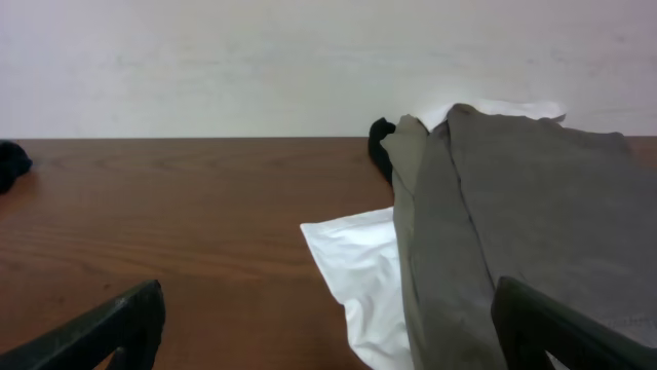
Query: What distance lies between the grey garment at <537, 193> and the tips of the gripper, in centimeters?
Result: 35.6 centimeters
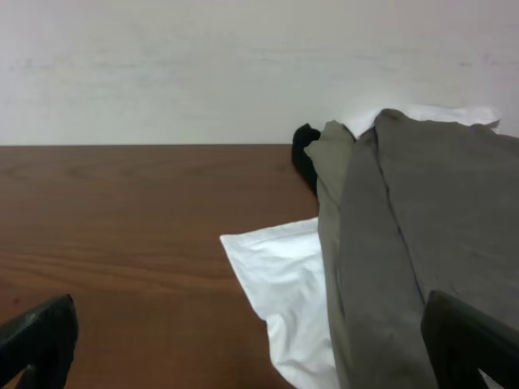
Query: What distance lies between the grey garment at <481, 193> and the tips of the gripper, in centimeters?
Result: 38.2 centimeters
